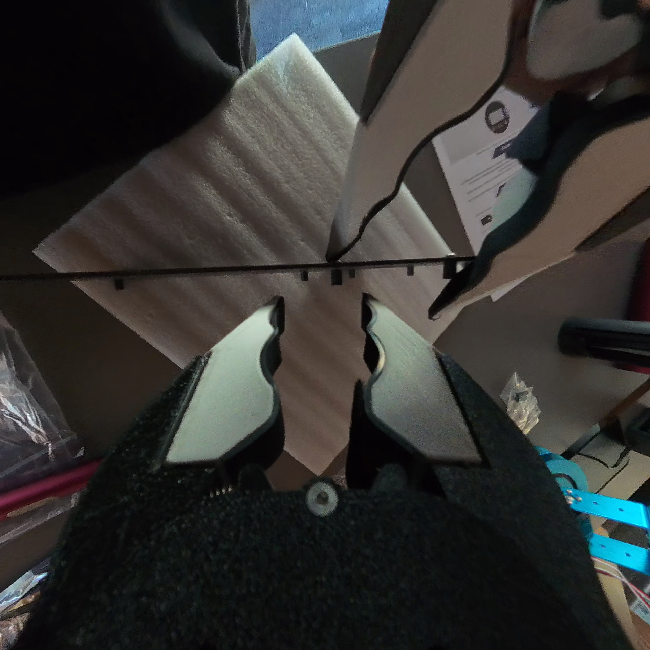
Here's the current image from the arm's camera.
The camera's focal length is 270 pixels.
Prompt: How far back from the lens is point (88, 142)?
Response: 19.3 cm

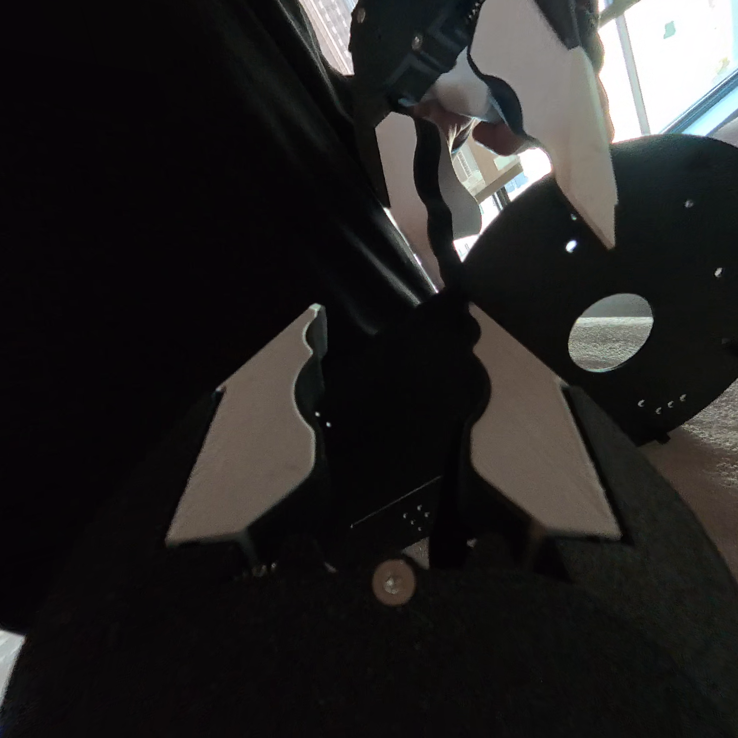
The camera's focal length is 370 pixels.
Prompt: How far back from the lens is point (550, 240)?
Response: 13.7 cm

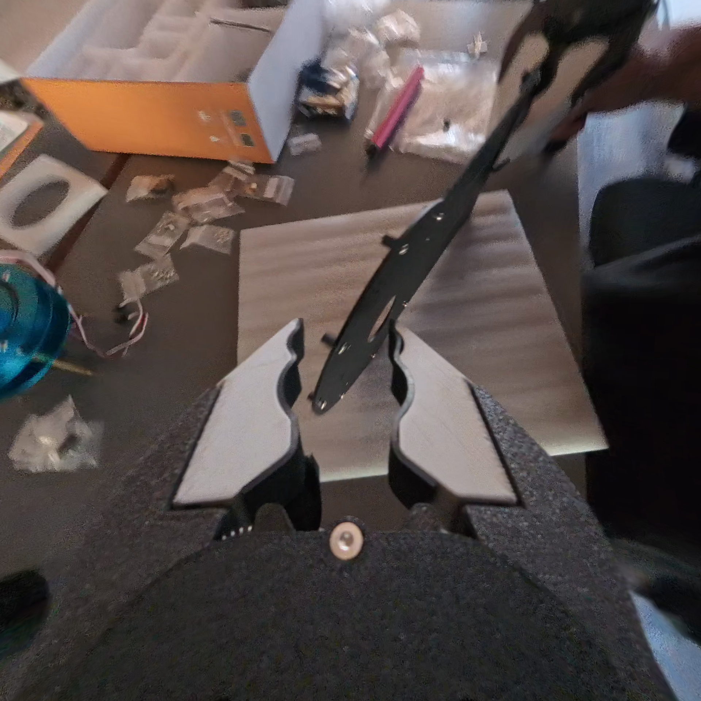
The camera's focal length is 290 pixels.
Prompt: How far back from the lens is point (88, 369)?
Response: 30.0 cm

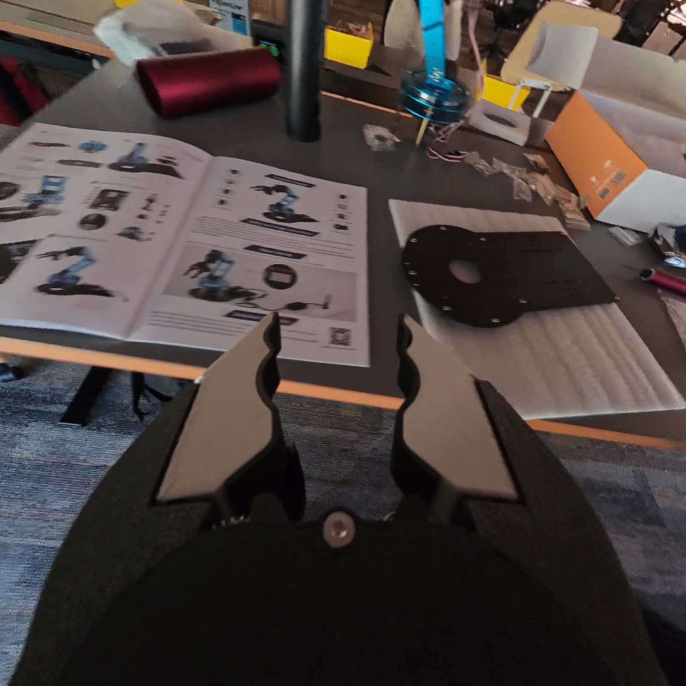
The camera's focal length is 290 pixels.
Prompt: How far back from the lens is point (392, 66)?
Response: 142.7 cm

